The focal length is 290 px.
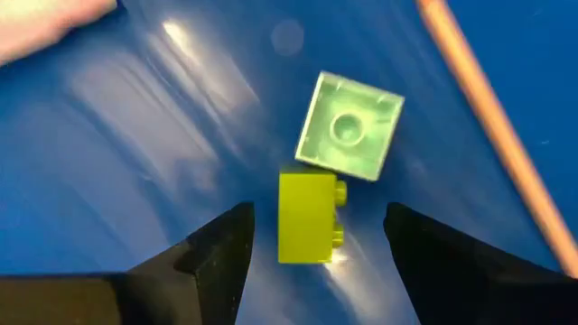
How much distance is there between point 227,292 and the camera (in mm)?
76

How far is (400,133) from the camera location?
13.2cm

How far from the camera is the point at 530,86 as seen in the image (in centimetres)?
12.9

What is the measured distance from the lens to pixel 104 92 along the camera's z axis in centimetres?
12.5

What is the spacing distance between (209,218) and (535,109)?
15.6 centimetres

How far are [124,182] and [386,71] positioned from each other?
12.7 cm

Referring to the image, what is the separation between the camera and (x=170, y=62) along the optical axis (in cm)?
12.5

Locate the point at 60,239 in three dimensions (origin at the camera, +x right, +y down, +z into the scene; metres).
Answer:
(-0.107, 0.035, 0.131)

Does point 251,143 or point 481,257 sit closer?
point 481,257

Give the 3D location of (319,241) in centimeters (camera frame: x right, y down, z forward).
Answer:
(0.8, 2.6, 9.7)

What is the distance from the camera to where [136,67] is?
0.410 feet

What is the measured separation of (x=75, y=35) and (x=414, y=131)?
15.3 centimetres

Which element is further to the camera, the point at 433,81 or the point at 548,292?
the point at 433,81

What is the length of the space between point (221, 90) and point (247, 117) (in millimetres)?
16

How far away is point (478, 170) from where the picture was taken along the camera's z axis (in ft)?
0.44

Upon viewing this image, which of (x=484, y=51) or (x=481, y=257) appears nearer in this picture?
(x=481, y=257)

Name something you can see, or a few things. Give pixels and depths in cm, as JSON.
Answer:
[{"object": "yellow-green block", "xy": [307, 218], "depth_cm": 9.7}]

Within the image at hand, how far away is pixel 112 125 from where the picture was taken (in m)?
0.13
